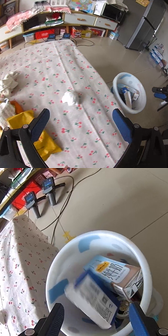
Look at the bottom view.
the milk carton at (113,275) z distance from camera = 24.2 cm
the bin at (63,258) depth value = 28.5 cm
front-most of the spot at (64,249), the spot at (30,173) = the spot at (64,249)
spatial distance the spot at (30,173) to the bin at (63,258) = 104.1 cm
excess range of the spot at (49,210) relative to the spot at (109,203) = 24.0 cm
